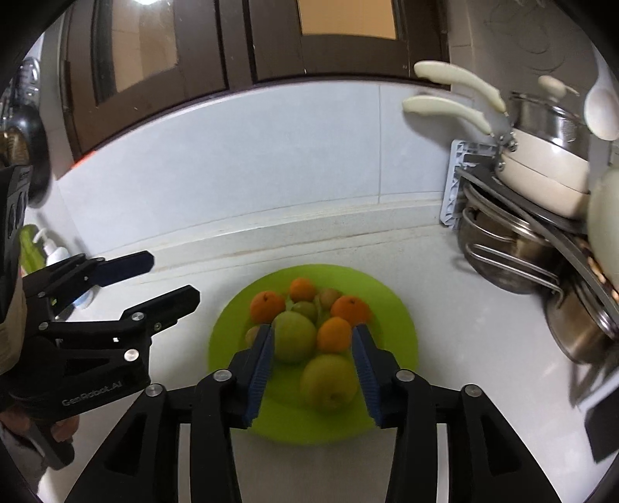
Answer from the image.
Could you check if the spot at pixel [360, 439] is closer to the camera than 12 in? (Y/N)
Y
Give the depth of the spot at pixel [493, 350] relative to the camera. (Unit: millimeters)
Close to 206 mm.
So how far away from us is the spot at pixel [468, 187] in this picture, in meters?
0.281 m from the camera.
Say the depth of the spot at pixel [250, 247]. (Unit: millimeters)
Estimated at 383 mm.
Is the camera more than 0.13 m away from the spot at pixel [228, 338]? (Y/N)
Y
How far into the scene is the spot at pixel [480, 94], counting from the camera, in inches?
The depth is 7.4 in.
